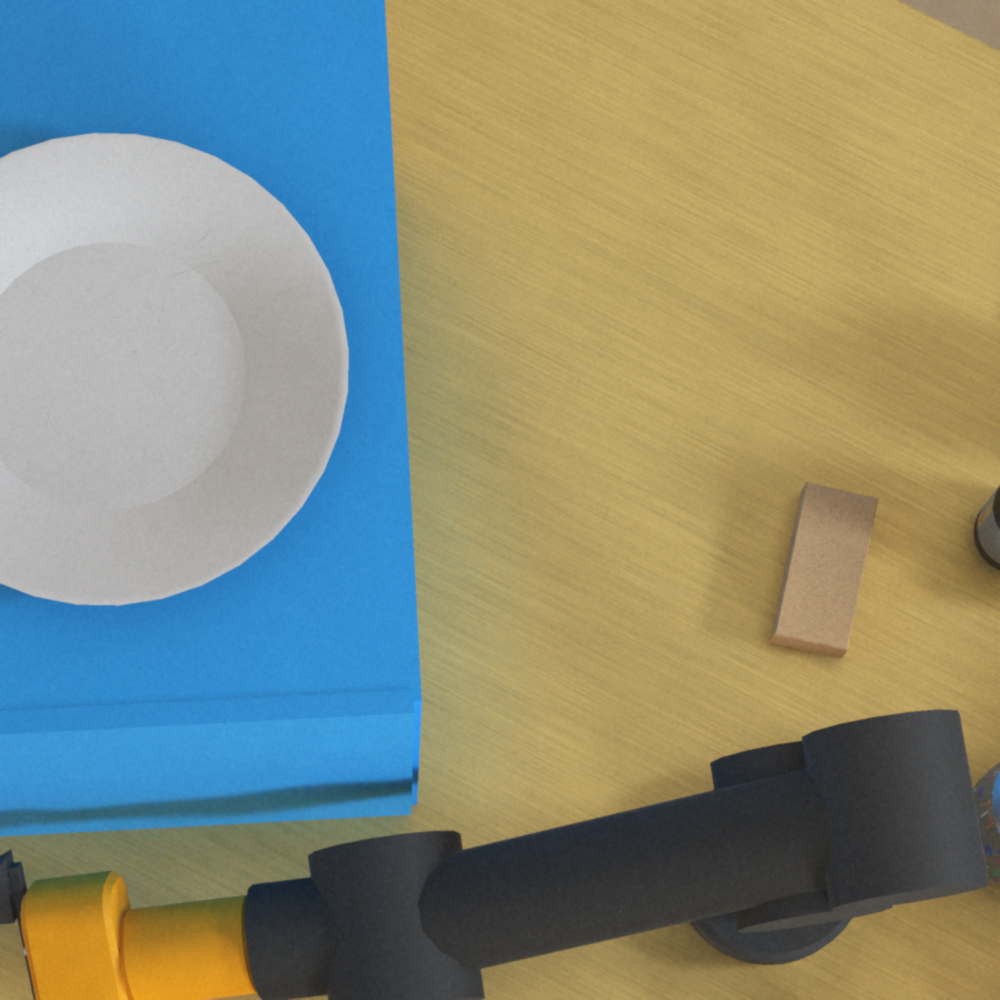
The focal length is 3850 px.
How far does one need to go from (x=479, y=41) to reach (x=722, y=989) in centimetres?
53.9

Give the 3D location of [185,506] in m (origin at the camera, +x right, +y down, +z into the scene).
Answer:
(-0.137, 0.003, 1.680)

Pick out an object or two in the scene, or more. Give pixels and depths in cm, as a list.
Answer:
- plate (154, 368): 169.4 cm

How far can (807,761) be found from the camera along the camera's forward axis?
6.006 ft

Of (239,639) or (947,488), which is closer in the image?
(239,639)

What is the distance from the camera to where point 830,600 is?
205.3 cm

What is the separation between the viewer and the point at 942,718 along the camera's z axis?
181.0 centimetres

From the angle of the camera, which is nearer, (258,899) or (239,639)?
(239,639)

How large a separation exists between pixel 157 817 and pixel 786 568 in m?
0.36

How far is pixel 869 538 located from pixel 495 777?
0.778 ft

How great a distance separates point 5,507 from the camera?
167.5cm

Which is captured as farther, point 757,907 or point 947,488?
point 947,488

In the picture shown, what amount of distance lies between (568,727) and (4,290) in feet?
1.63

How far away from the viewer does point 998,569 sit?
6.851 ft

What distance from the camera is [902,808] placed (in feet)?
5.88

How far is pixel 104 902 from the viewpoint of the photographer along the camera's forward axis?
190.4cm

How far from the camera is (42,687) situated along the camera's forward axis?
167.0 cm

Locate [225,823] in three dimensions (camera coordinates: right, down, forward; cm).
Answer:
(-14.6, 17.2, 204.7)
